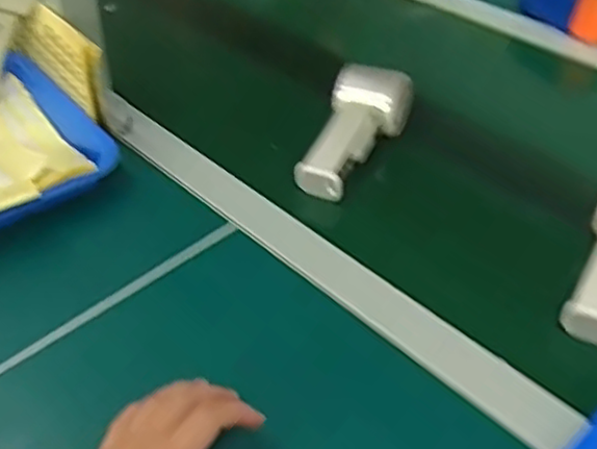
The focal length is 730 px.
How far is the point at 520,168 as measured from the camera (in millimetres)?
1039

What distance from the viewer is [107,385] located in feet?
1.90

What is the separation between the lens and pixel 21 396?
521mm

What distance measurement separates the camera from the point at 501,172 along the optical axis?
1049mm

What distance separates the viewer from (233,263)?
0.62 meters

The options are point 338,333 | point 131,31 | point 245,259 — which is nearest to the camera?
point 245,259

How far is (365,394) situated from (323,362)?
0.175 feet

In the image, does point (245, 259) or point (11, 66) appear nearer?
point (245, 259)

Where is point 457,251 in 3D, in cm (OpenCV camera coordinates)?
(22.3, 3.9, 109.0)

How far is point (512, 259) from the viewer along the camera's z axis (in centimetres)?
106.3

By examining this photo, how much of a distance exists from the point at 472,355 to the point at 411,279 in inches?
15.04

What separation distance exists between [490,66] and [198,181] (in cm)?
45.4

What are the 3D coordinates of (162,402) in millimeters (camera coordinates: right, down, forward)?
(-84, 110, 443)

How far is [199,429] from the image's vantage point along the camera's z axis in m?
0.42

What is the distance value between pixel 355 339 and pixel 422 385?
0.266 ft

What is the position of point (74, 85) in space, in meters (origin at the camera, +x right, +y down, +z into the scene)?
(-0.217, -0.134, 0.683)

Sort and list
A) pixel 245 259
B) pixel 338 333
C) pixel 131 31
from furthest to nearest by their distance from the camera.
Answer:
pixel 131 31
pixel 338 333
pixel 245 259

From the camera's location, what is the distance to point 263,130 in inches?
69.87

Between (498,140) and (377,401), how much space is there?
0.47m

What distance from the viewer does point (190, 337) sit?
62.2cm

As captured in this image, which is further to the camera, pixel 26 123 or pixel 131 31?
pixel 131 31

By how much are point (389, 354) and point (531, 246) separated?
41.8 centimetres
